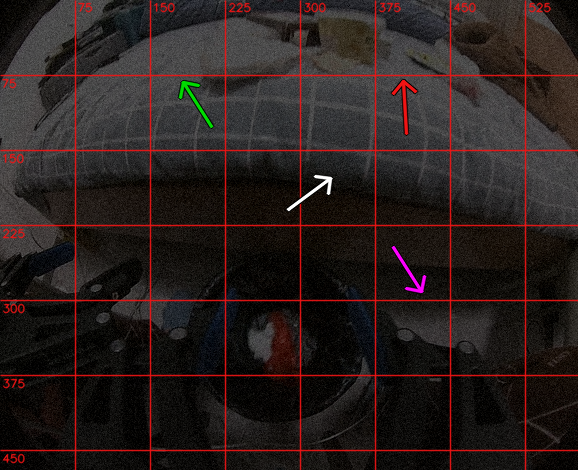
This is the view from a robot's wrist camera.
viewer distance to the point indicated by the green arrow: 166 mm
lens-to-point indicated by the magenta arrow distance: 590 mm
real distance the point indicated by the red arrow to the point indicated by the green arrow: 224 mm
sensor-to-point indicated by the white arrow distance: 176 mm
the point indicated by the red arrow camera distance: 166 mm
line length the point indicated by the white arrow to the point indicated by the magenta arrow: 593 mm
